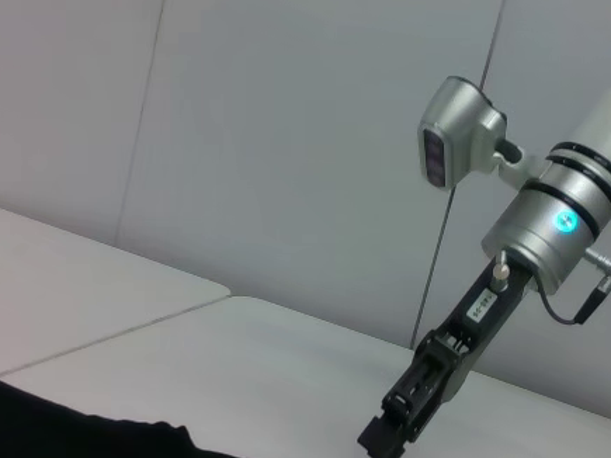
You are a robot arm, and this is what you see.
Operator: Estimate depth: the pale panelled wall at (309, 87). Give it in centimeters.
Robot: about 85.9 cm
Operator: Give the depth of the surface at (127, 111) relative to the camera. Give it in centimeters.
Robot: about 92.0 cm
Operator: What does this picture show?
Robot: A silver and black robot arm with a camera-like unit attached reaches down over a white surface in front of a pale panelled wall.
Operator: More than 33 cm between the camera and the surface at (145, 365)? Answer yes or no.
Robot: yes
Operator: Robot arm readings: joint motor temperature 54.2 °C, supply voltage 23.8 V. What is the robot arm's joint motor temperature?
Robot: 54.2 °C
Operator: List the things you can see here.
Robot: robot arm, black gripper, camera-like unit, cable, white surface, panelled wall, dark shape
